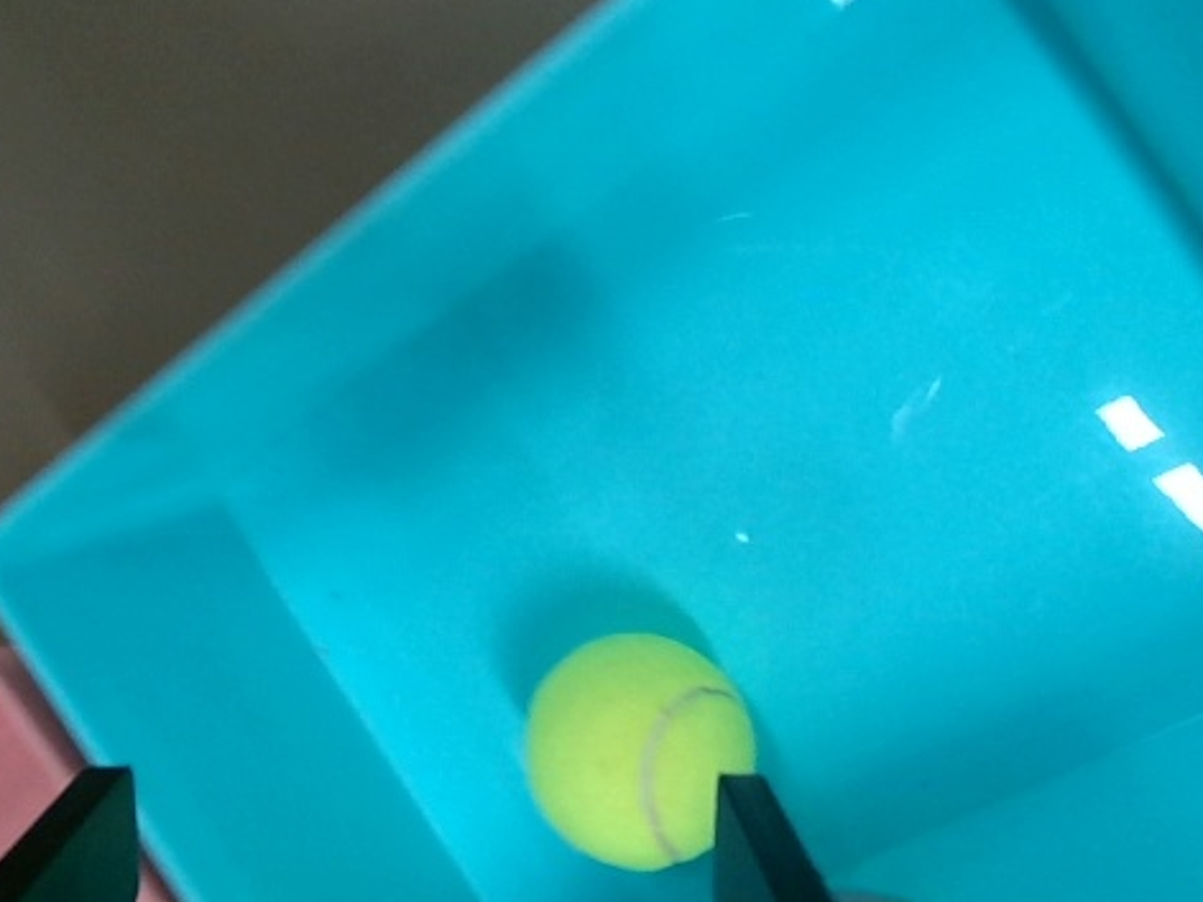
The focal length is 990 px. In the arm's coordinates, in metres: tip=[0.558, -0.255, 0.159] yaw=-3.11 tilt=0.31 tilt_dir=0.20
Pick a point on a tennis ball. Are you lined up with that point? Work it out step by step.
Tennis ball: pixel (639, 749)
Spot straight below the gripper: (609, 545)
Gap right in the picture ≈ 0.018 m
Gap up in the picture ≈ -0.042 m
Picture right, in the arm's axes = (cos(yaw), sin(yaw)) = (cos(-3.11), sin(-3.11)) = (-1.000, -0.032)
Picture up, in the arm's axes = (-sin(yaw), cos(yaw)) = (0.032, -1.000)
Move = gap right × picture right + gap up × picture up = 0.018 × (-1.000, -0.032) + (-0.042) × (0.032, -1.000) = (-0.019, 0.041) m
New position = tip + move = (0.558, -0.255) + (-0.019, 0.041) = (0.539, -0.214) m
Distance to move = √((-0.019)² + 0.041²) = 0.045 m
Lined up (within 0.02 m)? 0.045 ≥ 0.02, so no
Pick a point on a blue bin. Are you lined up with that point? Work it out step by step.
Blue bin: pixel (366, 433)
Spot straight below the gripper: (609, 545)
Gap right in the picture ≈ -0.082 m
Gap up in the picture ≈ 0.033 m
Picture right, in the arm's axes = (cos(yaw), sin(yaw)) = (cos(-3.11), sin(-3.11)) = (-1.000, -0.032)
Picture up, in the arm's axes = (-sin(yaw), cos(yaw)) = (0.032, -1.000)
Move = gap right × picture right + gap up × picture up = -0.082 × (-1.000, -0.032) + 0.033 × (0.032, -1.000) = (0.083, -0.030) m
New position = tip + move = (0.558, -0.255) + (0.083, -0.030) = (0.641, -0.285) m
Distance to move = √(0.083² + (-0.030)²) = 0.088 m
Lined up (within 0.02 m)? 0.088 ≥ 0.02, so no
